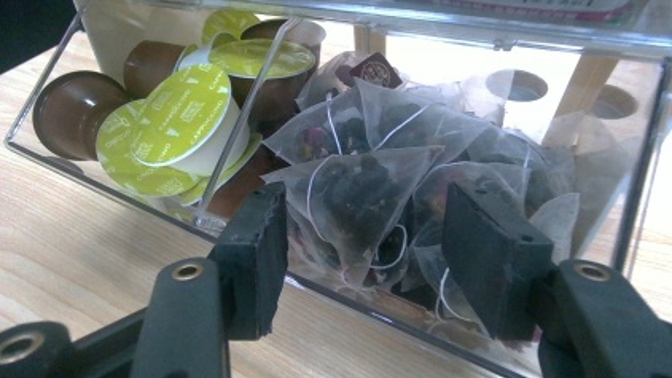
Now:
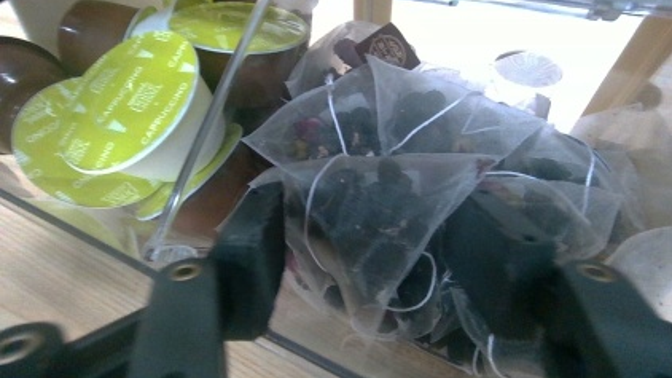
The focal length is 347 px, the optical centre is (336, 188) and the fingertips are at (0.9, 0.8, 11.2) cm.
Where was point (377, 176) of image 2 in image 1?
[361, 168]
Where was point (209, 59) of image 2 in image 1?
[238, 83]
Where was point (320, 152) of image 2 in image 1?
[322, 152]
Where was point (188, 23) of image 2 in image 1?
[223, 56]
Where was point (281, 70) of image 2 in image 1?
[292, 91]
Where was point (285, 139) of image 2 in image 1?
[296, 143]
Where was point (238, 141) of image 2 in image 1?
[259, 144]
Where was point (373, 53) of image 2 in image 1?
[363, 76]
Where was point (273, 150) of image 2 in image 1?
[286, 151]
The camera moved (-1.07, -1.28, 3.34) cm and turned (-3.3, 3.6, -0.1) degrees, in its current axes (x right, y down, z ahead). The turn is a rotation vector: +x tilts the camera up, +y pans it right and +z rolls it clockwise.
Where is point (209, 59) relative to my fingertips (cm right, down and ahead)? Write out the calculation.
In image 1: (238, 83)
Lens distortion: small
With the camera's turn undone = (238, 83) rotated by (3.3, -3.6, 0.1) degrees = (212, 58)
Disparity in x = 212 - 209 = 3 px, too small to triangulate
Depth ≈ 11.8 cm
Right of the camera = (x - centre x) × depth / focal length = (209 - 336) × 11.8 / 347 = -4.3 cm
Down from the camera = (y - centre y) × depth / focal length = (59 - 188) × 11.8 / 347 = -4.4 cm
From the fingertips = (right, down, depth) - fingertips = (-4.3, -4.4, 11.8) - (0.9, 0.8, 11.2) = (-5.2, -5.2, 0.6) cm
Between the fingers? no
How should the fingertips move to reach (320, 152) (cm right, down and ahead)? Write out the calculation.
In image 1: (322, 152)
Lens distortion: small
With the camera's turn undone = (322, 152) rotated by (3.3, -3.6, 0.1) degrees = (300, 131)
Disparity in y = 131 - 152 = -21 px
Pixels from centre = 131 - 188 = -57 px
Depth = (focal length × move down - pixels from centre × move ahead) / disparity = (347 × (-1.28) - (-57) × 3.34) / (-21) = (-444.16 - (-190.38)) / (-21) = -253.78 / (-21) = 12.1 cm
Right of the camera = (x - centre x) × depth / focal length = (320 - 336) × 12.1 / 347 = -0.6 cm
Down from the camera = (y - centre y) × depth / focal length = (152 - 188) × 12.1 / 347 = -1.3 cm
From the fingertips = (right, down, depth) - fingertips = (-0.6, -1.3, 12.1) - (0.9, 0.8, 11.2) = (-1.5, -2.1, 0.9) cm
Between the fingers? maybe
